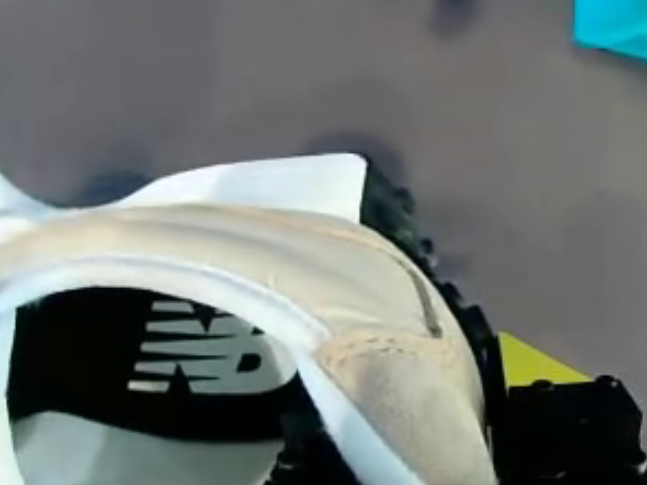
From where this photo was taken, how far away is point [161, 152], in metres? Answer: 0.295 m.
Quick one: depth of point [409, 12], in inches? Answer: 10.3 in.
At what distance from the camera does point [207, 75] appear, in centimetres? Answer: 28.1 cm.
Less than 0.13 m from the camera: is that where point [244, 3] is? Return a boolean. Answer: False
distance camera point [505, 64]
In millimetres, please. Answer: 263 mm.
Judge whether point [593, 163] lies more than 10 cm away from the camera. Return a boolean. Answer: True
